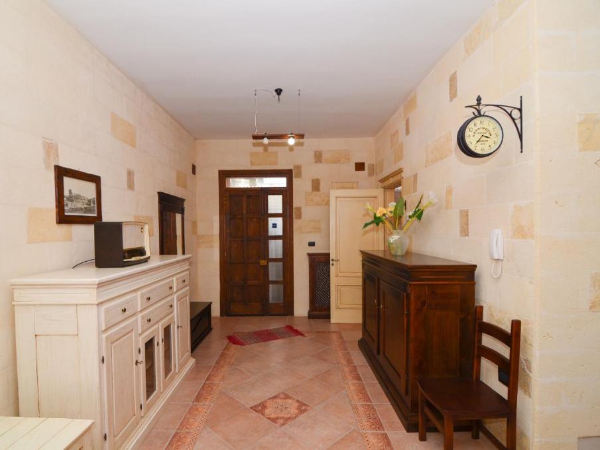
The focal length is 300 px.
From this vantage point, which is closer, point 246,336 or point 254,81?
point 254,81

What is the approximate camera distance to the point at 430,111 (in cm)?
312

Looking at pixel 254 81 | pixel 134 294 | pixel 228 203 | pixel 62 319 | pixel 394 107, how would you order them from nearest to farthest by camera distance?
1. pixel 62 319
2. pixel 134 294
3. pixel 254 81
4. pixel 394 107
5. pixel 228 203

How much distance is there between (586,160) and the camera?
5.94ft

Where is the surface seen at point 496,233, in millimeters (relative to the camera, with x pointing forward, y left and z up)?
(2114, -1325, -58)

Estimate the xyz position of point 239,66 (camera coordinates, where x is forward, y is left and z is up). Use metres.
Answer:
(2.89, 0.59, 1.52)

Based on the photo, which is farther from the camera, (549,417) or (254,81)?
(254,81)

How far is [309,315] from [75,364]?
3.89 m

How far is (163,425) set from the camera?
233cm

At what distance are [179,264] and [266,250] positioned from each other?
2.44m

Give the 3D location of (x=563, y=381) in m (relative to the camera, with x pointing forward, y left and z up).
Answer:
(1.82, -1.51, -0.90)

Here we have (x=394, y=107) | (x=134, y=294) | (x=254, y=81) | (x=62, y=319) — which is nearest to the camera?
(x=62, y=319)

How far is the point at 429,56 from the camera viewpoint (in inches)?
111

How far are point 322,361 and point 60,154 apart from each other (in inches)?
126

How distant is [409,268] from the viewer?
7.58 feet

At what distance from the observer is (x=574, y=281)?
181 cm

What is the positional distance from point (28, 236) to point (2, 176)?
1.25ft

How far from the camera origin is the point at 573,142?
1.81 meters

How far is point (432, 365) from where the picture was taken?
2316 mm

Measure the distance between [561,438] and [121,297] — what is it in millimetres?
2782

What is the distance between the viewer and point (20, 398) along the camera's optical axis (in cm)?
166

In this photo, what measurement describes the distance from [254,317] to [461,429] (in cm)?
357
